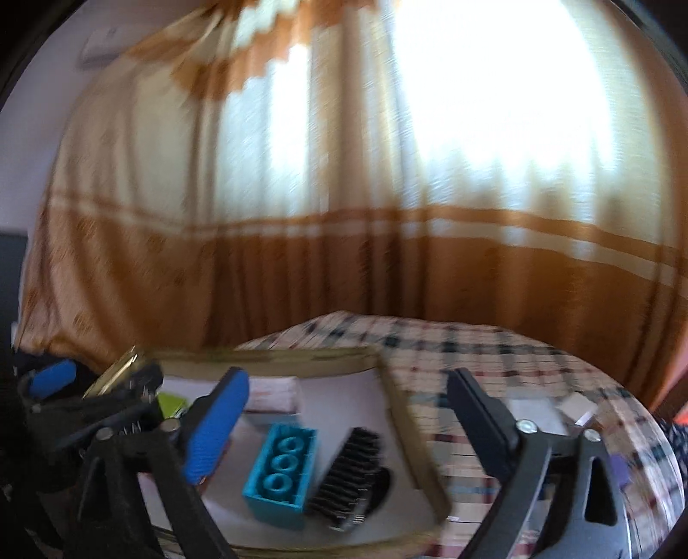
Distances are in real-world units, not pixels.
> Find the distance between point (487, 373) and point (258, 228). A rough figure will do.
888mm
> Find the distance between point (156, 169) and point (252, 96). A rough figure will do.
495mm
> Find the distance between point (215, 232) and point (169, 166). A rough figure will do.
389mm
> is point (215, 232) closer than 500mm to the camera
No
> Which one is more in the foreground, point (429, 287) or point (169, 166)?
Point (429, 287)
> Of the two, point (156, 169) and point (487, 373), which one is farther back?
Point (156, 169)
